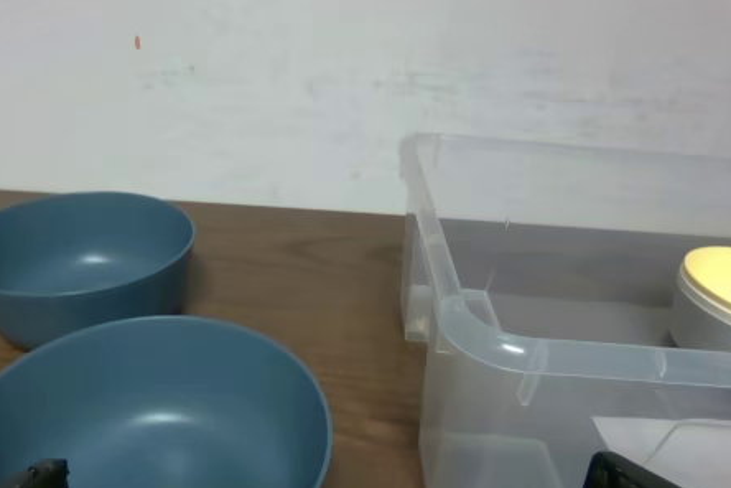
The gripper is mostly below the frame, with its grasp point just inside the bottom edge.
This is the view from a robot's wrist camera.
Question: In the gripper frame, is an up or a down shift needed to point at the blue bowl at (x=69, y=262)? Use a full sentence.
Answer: In the gripper's frame, the vertical direction toward the blue bowl at (x=69, y=262) is down.

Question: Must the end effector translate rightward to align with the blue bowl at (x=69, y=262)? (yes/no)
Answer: no

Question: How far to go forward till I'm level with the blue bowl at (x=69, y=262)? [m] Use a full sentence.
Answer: The gripper's remaining advance to be level with the blue bowl at (x=69, y=262) is 0.354 meters.

